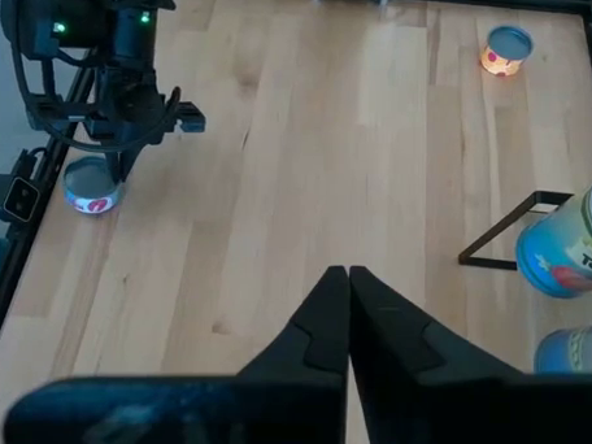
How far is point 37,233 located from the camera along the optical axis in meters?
0.52

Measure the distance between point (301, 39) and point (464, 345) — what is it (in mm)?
634

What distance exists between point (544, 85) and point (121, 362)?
66.4cm

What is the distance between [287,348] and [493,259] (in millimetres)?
498

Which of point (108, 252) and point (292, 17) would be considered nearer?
point (108, 252)

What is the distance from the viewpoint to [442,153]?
556 millimetres

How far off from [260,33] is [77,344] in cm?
49.0

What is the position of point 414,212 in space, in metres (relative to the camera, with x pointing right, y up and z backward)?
(0.148, 0.012, -0.525)

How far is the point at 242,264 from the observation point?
0.50m

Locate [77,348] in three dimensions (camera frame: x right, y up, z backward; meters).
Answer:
(-0.241, -0.139, -0.467)

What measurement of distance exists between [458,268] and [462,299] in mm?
37

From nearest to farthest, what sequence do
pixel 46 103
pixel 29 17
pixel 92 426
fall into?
pixel 92 426 < pixel 29 17 < pixel 46 103

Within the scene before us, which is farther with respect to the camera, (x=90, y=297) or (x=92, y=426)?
(x=90, y=297)

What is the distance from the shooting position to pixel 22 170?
504 mm

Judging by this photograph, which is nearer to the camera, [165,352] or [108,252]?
[165,352]

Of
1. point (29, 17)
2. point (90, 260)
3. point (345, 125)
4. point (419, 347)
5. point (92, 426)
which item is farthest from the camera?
point (345, 125)

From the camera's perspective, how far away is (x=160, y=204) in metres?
0.53

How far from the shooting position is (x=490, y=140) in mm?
564

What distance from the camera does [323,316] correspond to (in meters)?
0.08

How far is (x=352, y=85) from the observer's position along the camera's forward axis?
599 millimetres

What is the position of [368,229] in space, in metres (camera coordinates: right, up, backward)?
(0.088, -0.009, -0.516)

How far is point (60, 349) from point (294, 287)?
266 millimetres

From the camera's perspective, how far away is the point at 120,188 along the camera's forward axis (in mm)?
518
